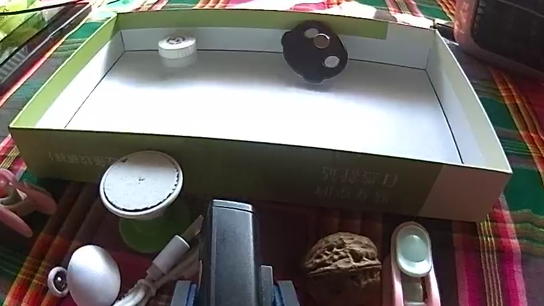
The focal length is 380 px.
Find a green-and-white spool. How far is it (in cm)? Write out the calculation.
Pixel: (143, 187)
Edges: (118, 216), (183, 180)
Apparent size = sqrt((183 - 118)**2 + (216 - 180)**2) = 74 px
True size ~ 2.8 cm
Distance = focal length * true size / apparent size = 380 * 2.8 / 74 = 14.4 cm
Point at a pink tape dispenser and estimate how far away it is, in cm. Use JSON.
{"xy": [410, 296], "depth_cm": 12.4}
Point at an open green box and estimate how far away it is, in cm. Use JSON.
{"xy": [258, 168], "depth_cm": 16.0}
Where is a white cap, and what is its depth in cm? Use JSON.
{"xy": [177, 50], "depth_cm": 24.6}
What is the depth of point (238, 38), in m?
0.264
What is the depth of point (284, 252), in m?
0.161
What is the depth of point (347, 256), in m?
0.132
